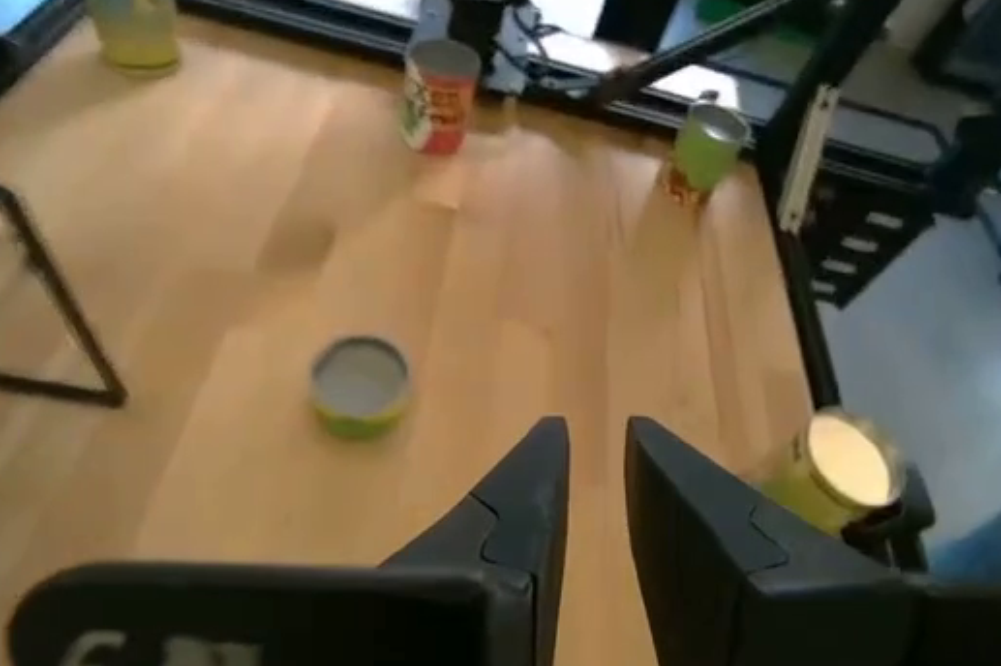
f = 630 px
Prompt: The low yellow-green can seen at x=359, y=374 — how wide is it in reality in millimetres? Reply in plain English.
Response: A grasp on the low yellow-green can seen at x=359, y=374 requires a jaw opening of about 62 millimetres.

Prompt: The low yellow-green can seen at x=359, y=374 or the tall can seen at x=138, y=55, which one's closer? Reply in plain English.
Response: Of the tall can seen at x=138, y=55 and the low yellow-green can seen at x=359, y=374, the camera is closer to the low yellow-green can.

